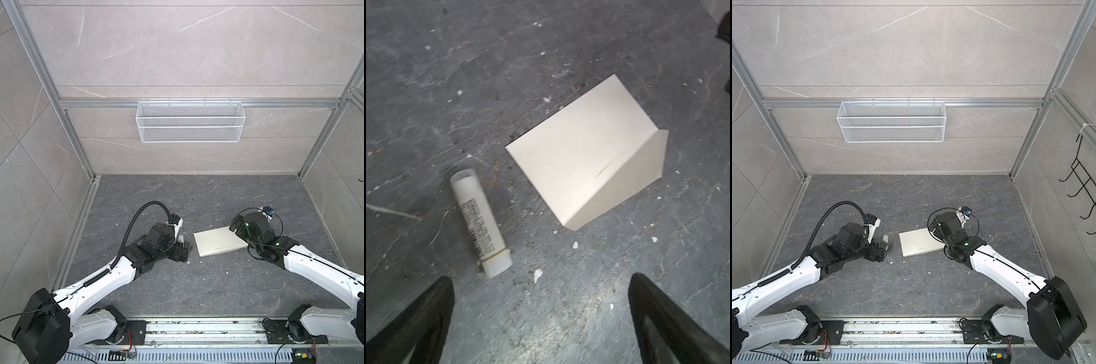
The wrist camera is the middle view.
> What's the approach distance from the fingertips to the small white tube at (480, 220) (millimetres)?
Roughly 90 mm ahead of the tips.
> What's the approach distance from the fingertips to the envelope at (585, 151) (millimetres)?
Roughly 194 mm ahead of the tips.
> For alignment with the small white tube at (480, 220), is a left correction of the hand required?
yes
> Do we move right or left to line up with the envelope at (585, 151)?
Right, no doubt.
